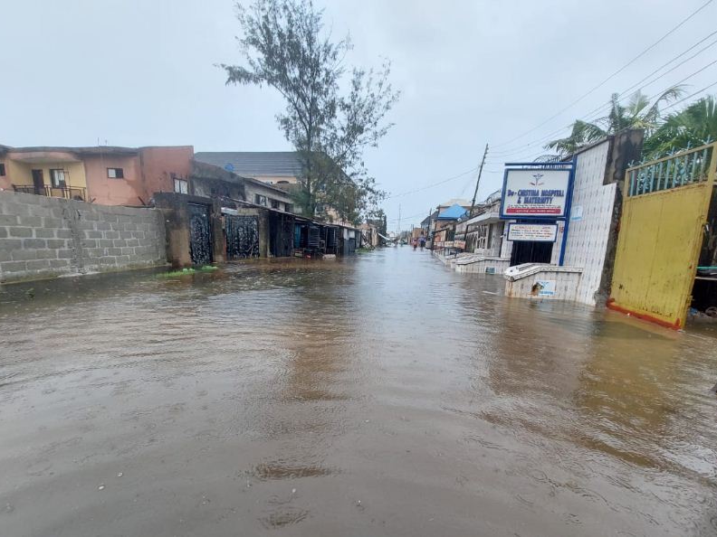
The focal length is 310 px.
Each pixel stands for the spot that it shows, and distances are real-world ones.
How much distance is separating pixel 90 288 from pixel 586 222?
1219 cm

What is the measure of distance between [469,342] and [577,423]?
1.94 meters

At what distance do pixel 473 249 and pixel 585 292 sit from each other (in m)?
14.9

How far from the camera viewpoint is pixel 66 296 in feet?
20.6

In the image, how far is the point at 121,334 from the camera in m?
4.18

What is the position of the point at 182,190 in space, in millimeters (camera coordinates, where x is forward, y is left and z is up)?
(19725, 11106, 4949)

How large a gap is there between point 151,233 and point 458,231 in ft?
76.2

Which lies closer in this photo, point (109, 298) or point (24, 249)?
point (109, 298)

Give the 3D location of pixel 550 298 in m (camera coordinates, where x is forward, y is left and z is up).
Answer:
(8.05, -5.00, -0.78)

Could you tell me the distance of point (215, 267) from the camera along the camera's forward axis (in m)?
12.6

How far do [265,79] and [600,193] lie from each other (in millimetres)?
21092

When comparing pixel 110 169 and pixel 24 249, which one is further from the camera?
pixel 110 169

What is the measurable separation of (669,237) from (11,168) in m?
32.1

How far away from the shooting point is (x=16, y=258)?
288 inches

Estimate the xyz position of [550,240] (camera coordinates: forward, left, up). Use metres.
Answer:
(8.90, -5.53, 0.82)

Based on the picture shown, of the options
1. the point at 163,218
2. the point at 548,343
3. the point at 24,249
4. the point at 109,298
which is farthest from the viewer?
the point at 163,218

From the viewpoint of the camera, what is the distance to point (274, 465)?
1.90m

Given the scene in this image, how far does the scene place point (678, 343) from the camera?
15.1 feet

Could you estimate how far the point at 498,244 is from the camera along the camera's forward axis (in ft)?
51.5

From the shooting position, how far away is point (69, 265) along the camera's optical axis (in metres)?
8.64

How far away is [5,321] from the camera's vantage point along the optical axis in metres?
4.58

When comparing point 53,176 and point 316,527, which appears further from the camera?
point 53,176

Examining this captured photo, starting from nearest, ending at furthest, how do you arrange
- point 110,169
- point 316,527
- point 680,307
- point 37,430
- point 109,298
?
point 316,527
point 37,430
point 680,307
point 109,298
point 110,169
